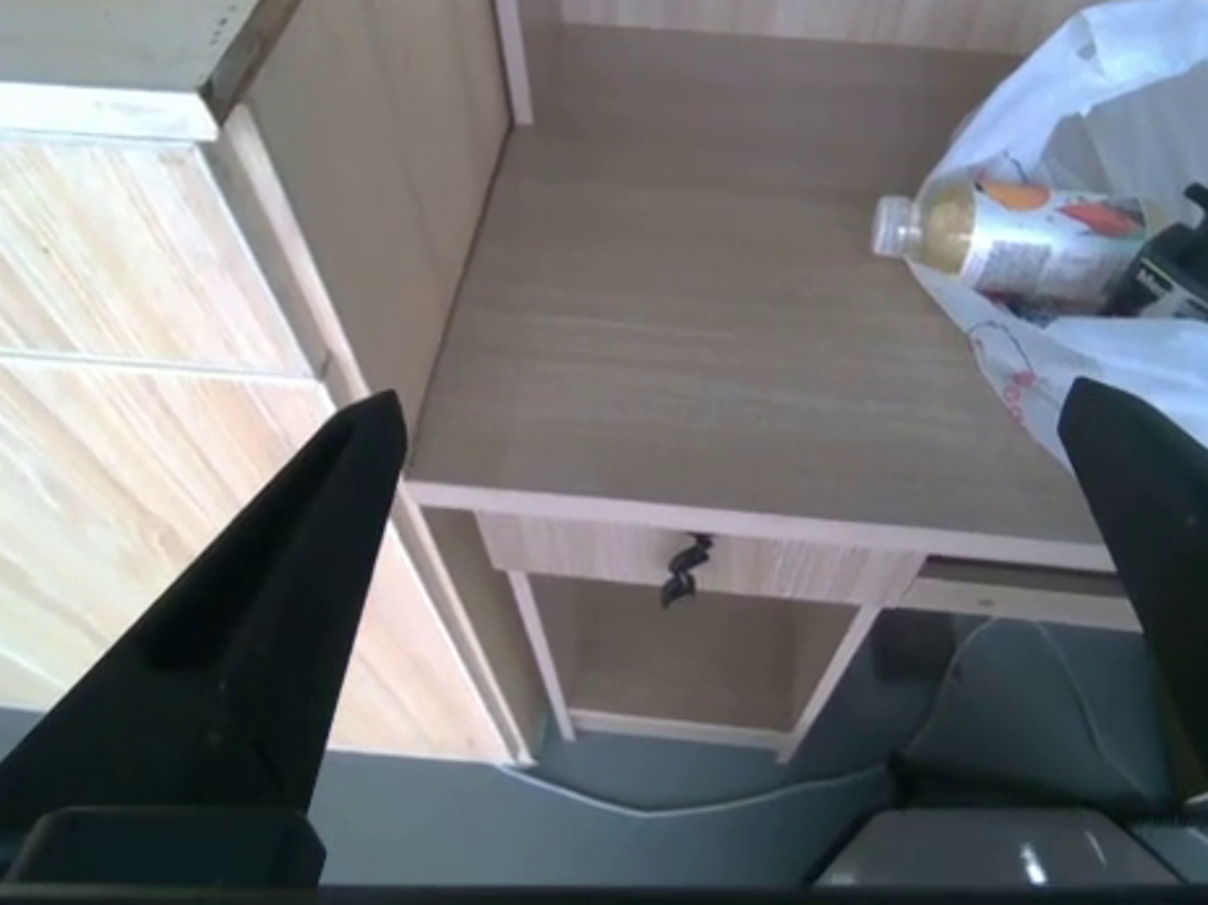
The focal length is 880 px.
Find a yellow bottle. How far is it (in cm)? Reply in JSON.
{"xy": [1029, 241], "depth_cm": 54.5}
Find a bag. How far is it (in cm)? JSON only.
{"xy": [1175, 95], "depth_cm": 59.4}
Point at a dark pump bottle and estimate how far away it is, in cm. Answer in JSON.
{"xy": [1191, 280], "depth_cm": 47.1}
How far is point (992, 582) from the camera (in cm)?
59.0
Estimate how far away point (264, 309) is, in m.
0.37
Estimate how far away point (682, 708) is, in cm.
104.9
